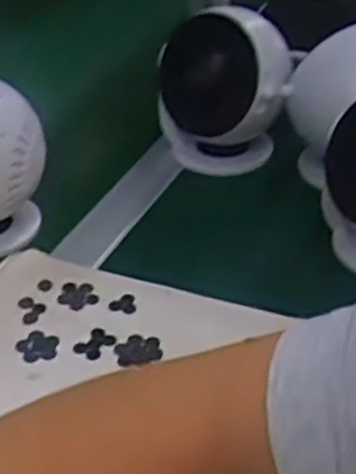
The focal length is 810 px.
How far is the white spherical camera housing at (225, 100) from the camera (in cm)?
67.3
